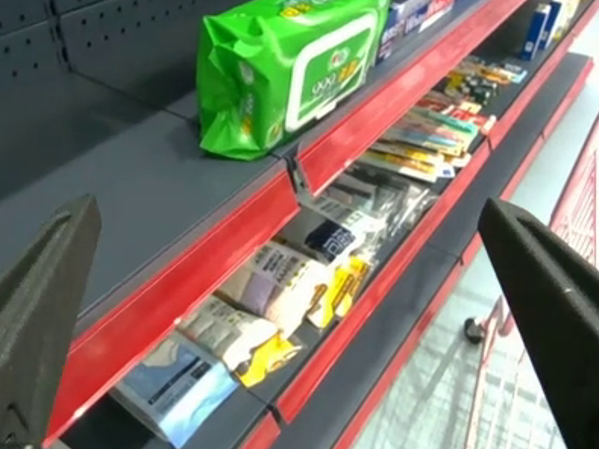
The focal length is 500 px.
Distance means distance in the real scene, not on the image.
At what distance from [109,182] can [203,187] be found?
0.249 ft

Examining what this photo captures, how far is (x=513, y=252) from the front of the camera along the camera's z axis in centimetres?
12.5

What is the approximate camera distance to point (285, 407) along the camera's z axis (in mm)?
712

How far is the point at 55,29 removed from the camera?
52.5 centimetres

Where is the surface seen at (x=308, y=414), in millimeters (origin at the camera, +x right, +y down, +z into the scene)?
(16, 412, 1078)

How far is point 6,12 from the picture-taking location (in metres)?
0.475

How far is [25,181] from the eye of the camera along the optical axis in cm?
38.7

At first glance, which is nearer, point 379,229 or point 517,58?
point 379,229

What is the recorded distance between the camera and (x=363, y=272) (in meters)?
0.830

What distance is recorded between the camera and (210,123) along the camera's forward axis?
1.291ft

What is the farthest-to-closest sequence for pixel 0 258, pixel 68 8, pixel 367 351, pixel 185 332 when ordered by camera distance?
1. pixel 367 351
2. pixel 185 332
3. pixel 68 8
4. pixel 0 258

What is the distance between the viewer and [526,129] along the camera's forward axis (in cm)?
197.1

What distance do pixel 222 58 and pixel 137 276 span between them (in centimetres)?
15.7

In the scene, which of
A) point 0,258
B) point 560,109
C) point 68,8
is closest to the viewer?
point 0,258

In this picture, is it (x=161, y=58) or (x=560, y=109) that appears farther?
(x=560, y=109)

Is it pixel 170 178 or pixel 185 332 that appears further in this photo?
pixel 185 332

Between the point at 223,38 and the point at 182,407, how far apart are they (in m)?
0.482

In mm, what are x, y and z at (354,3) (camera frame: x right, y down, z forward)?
(41, -172, 398)

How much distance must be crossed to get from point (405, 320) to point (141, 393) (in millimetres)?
802

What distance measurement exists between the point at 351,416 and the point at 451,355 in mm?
416

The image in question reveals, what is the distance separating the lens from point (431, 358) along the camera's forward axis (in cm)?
136.4

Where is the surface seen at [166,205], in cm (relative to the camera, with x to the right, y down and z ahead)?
(-9.7, -1.3, 35.4)

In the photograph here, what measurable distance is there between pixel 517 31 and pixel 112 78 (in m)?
1.523
